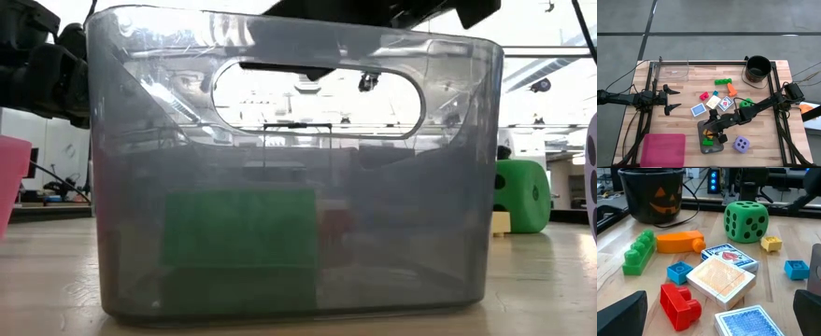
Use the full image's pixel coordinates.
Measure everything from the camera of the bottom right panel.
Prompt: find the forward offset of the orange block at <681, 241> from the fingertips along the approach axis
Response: Approx. 352 millimetres.

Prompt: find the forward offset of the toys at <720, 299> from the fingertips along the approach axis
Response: Approx. 181 millimetres.

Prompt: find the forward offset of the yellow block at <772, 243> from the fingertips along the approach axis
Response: Approx. 363 millimetres.

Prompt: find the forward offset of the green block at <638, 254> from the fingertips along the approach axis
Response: Approx. 275 millimetres.

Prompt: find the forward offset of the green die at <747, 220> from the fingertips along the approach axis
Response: Approx. 391 millimetres.

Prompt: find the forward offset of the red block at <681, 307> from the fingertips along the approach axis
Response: Approx. 148 millimetres.

